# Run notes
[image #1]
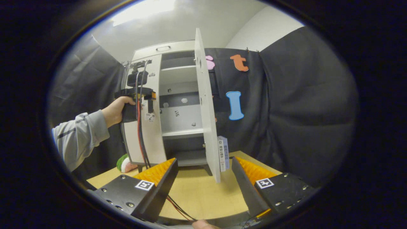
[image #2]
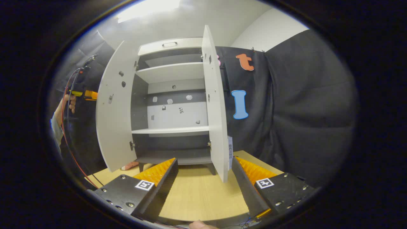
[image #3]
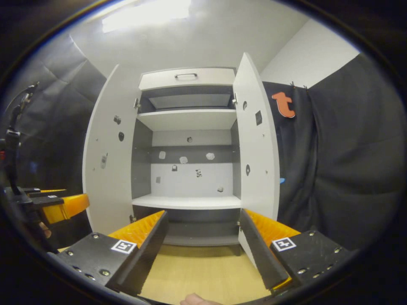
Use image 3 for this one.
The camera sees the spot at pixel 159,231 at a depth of 10.8 centimetres.
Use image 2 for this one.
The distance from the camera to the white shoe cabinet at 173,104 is 76.0 centimetres.
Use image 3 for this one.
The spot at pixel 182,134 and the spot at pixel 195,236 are 64.0 centimetres apart.
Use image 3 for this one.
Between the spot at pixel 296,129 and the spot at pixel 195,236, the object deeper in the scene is the spot at pixel 296,129.
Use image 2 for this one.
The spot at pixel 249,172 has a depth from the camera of 10.0 centimetres.
